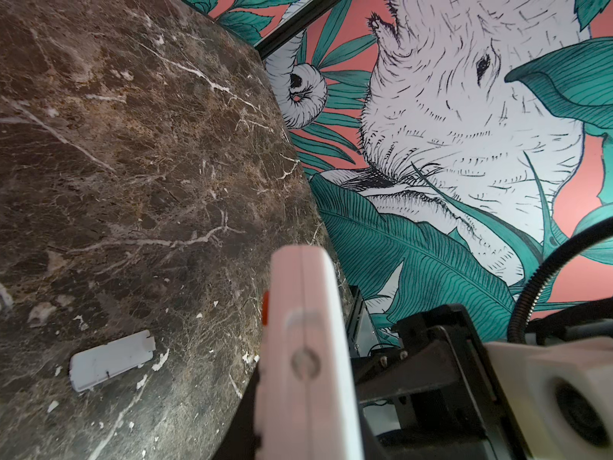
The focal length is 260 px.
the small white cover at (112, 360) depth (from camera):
20.8 centimeters
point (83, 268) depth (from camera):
20.8 centimeters
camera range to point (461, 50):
60.1 centimeters
